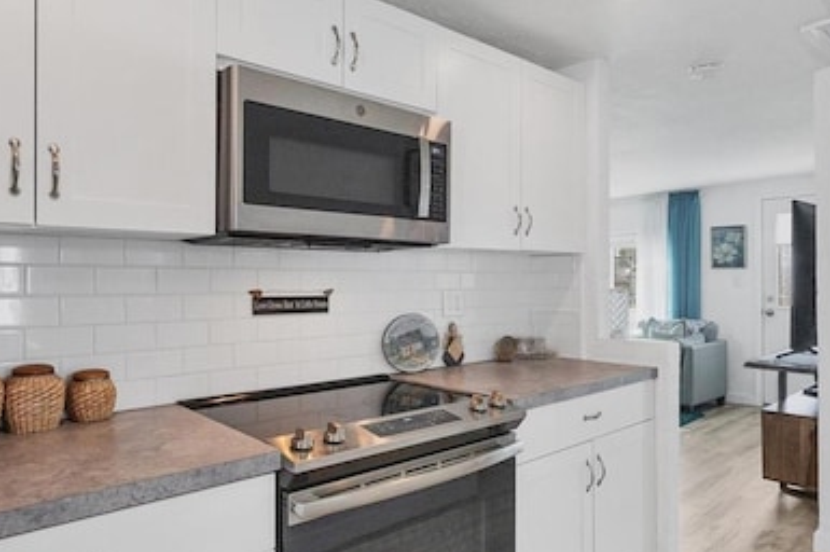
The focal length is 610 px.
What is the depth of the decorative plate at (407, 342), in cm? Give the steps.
Edges: (379, 342), (441, 342)
True size ≈ 25.1 cm
Size in the image = 441 - 379 = 62 px
Distance from the camera = focal length · true size / size in the image = 610 · 25.1 / 62 = 247.0 cm
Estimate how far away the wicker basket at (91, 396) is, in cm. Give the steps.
Edges: (91, 368), (91, 423)
True size ≈ 14.5 cm
Size in the image = 423 - 368 = 55 px
Distance from the camera = focal length · true size / size in the image = 610 · 14.5 / 55 = 160.8 cm
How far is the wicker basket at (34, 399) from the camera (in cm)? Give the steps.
Edges: (33, 363), (33, 434)
True size ≈ 17.4 cm
Size in the image = 434 - 363 = 71 px
Distance from the camera = focal length · true size / size in the image = 610 · 17.4 / 71 = 149.5 cm
